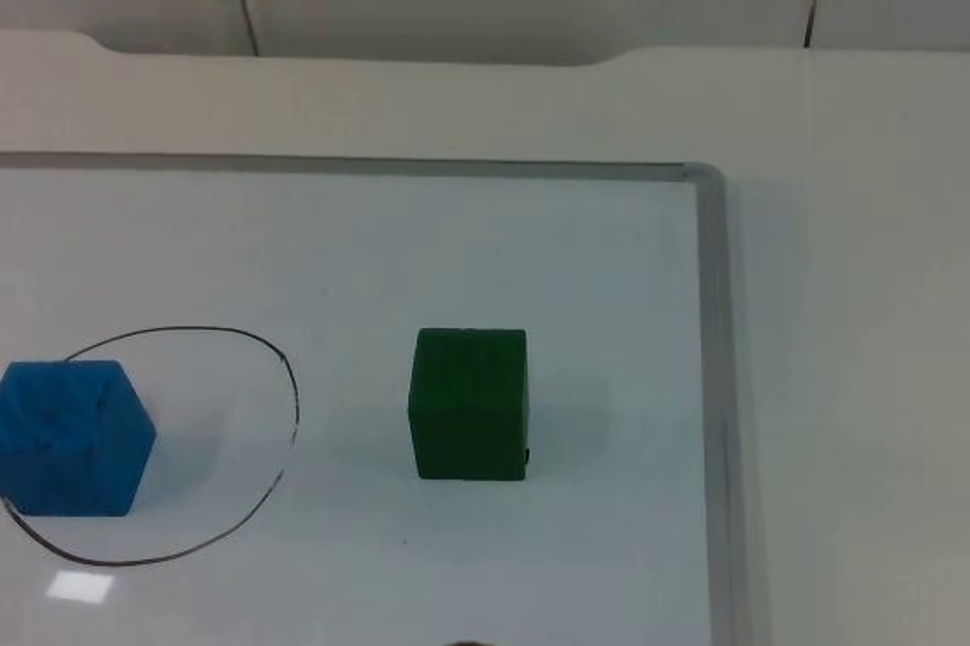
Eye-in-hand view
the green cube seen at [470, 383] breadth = 1.9 inches
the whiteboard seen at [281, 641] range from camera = 16.6 inches
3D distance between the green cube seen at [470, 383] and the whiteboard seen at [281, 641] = 5.1 inches
